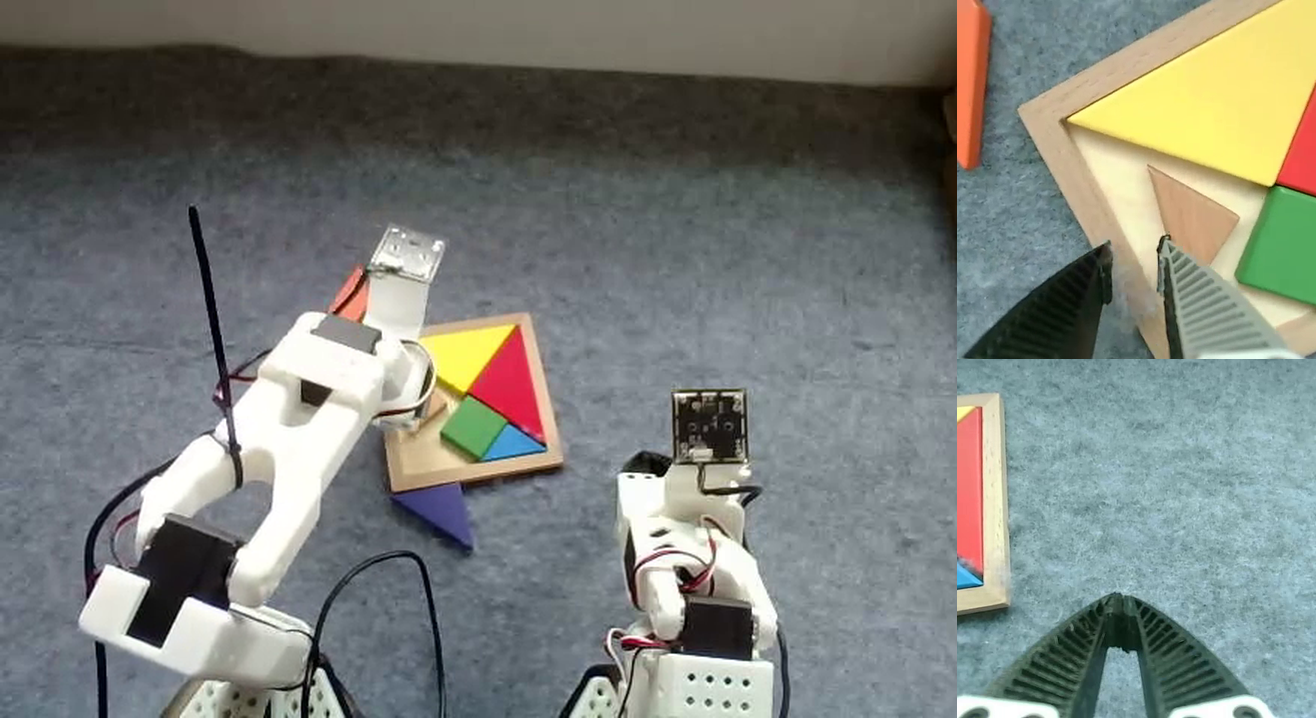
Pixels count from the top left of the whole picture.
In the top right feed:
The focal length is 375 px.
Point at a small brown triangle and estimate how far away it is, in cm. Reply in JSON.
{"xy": [1192, 216], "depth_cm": 12.6}
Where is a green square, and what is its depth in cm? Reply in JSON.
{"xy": [1303, 244], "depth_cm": 12.4}
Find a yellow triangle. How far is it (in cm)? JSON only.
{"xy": [1230, 91], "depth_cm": 11.4}
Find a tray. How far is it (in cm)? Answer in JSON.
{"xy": [1051, 141], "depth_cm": 11.9}
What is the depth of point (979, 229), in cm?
13.6
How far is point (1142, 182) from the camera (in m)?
0.128
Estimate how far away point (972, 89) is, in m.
0.116
